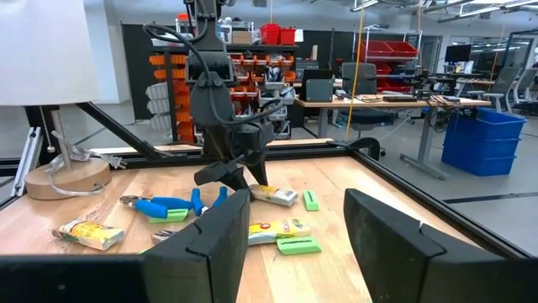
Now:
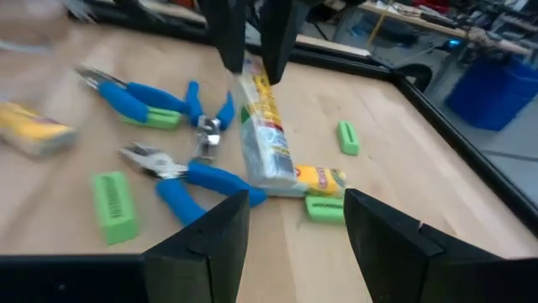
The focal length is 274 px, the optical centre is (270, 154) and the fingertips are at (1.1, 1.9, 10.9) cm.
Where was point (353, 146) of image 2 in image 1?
[314, 205]
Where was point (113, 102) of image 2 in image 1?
[145, 211]
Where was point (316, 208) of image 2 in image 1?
[284, 245]
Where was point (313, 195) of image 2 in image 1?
[282, 238]
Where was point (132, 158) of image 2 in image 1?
[160, 239]
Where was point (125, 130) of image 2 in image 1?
[154, 226]
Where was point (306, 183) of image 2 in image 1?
[275, 230]
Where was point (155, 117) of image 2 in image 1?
[172, 214]
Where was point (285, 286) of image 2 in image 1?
[265, 293]
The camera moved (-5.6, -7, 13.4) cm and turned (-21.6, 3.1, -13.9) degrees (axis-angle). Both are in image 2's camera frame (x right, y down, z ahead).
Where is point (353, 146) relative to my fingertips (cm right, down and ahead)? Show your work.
Match in image 1: (314, 205)
Lens distortion: small
Corrected for the turn = (314, 205) rotated by (21.6, -3.1, 13.9) degrees = (298, 109)
Parallax in x = 298 - 353 = -55 px
Pixels from centre = 298 - 270 = 28 px
Depth = (focal length · move right - pixels from centre · move ahead) / parallax = (274 · (-5.6) - 28 · 13.4) / (-55) = (-1534.4 - 375.2) / (-55) = -1909.6 / (-55) = 34.7 cm
Right of the camera = (x - centre x) · depth / focal length = (353 - 270) · 34.7 / 274 = 10.5 cm
Down from the camera = (y - centre y) · depth / focal length = (146 - 154) · 34.7 / 274 = -1.0 cm
From the fingertips = (right, down, depth) - fingertips = (10.5, -1.0, 34.7) - (1.1, 1.9, 10.9) = (9.4, -2.9, 23.8) cm
Between the fingers? no
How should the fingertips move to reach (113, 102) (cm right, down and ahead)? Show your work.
Match in image 1: (145, 211)
Lens distortion: small
Corrected for the turn = (145, 211) rotated by (21.6, -3.1, 13.9) degrees = (127, 72)
Parallax in y = 72 - 102 = -30 px
Pixels from centre = 72 - 154 = -82 px
Depth = (focal length · move down - pixels from centre · move ahead) / parallax = (274 · (-7) - (-82) · 13.4) / (-30) = (-1918 - (-1098.8)) / (-30) = -819.2 / (-30) = 27.3 cm
Right of the camera ≈ -15.8 cm
Down from the camera ≈ -5.2 cm
From the fingertips = (right, down, depth) - fingertips = (-15.8, -5.2, 27.3) - (1.1, 1.9, 10.9) = (-16.9, -7.1, 16.4) cm
Between the fingers? no
